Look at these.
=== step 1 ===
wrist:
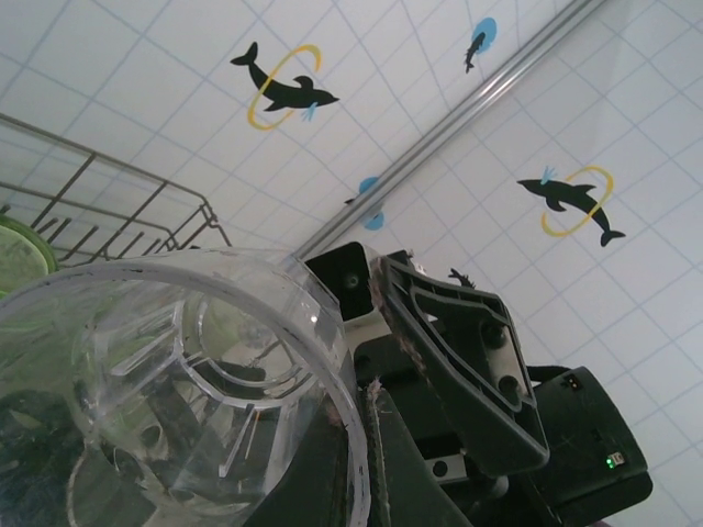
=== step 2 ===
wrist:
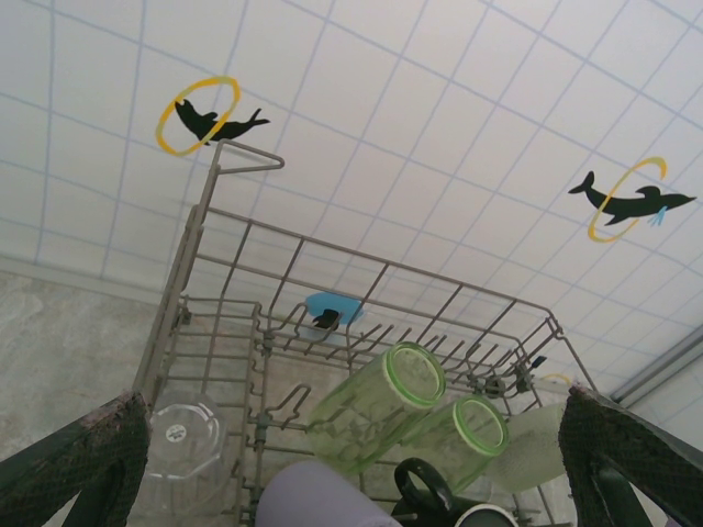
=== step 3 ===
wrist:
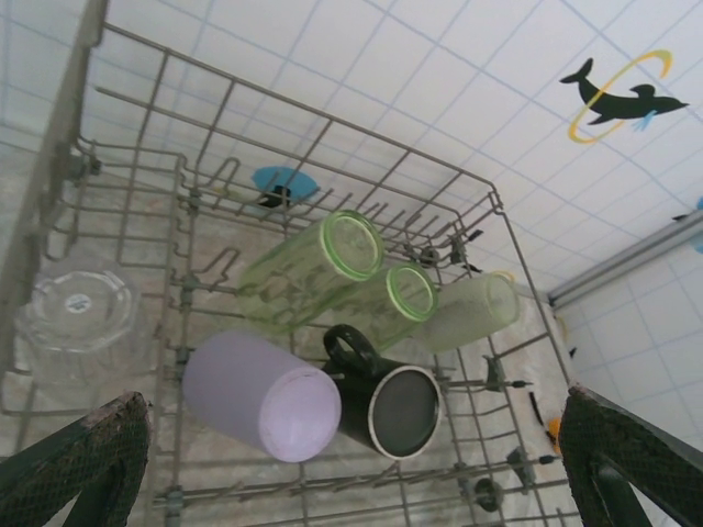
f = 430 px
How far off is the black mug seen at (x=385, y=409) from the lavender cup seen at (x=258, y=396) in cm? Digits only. 12.6
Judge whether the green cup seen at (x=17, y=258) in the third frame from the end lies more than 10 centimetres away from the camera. yes
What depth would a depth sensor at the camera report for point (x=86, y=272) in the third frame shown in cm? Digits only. 27.3
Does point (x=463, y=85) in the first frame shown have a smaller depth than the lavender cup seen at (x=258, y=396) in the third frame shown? no
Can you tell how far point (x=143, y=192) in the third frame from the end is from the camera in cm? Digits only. 55.6
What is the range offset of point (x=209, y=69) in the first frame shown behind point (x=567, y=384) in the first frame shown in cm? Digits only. 25.1
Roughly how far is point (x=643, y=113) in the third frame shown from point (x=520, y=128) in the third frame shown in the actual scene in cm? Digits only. 15.4
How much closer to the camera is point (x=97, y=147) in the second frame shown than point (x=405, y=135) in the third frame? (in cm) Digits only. 7.7
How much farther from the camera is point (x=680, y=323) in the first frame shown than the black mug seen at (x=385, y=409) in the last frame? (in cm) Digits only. 28.7
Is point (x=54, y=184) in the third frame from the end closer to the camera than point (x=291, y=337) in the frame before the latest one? yes
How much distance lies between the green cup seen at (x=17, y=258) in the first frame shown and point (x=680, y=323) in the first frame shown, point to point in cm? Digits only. 80.1
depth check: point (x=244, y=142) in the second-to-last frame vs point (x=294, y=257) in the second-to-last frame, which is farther point (x=294, y=257) in the second-to-last frame
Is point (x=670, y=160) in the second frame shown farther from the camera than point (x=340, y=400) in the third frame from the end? yes
